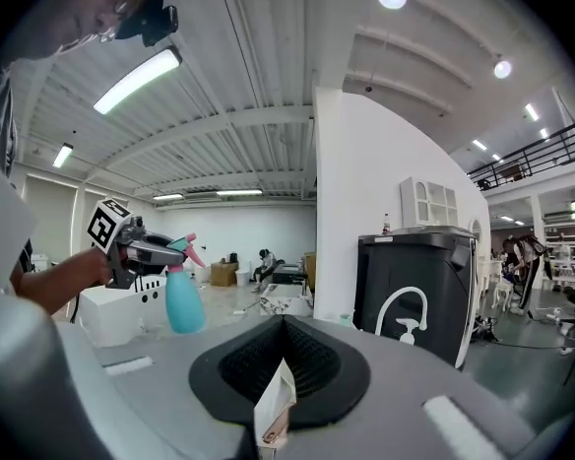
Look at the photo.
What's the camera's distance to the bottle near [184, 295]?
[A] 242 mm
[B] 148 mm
A
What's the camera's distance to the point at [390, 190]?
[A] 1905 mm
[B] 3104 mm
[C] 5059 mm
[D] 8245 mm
A
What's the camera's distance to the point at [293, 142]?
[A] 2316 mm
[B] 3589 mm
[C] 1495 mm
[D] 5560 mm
A
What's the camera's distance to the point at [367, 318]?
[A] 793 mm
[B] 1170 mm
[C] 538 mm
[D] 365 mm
A
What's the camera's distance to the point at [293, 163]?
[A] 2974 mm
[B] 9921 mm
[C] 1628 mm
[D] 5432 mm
A
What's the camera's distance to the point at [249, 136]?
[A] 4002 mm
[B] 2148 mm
B
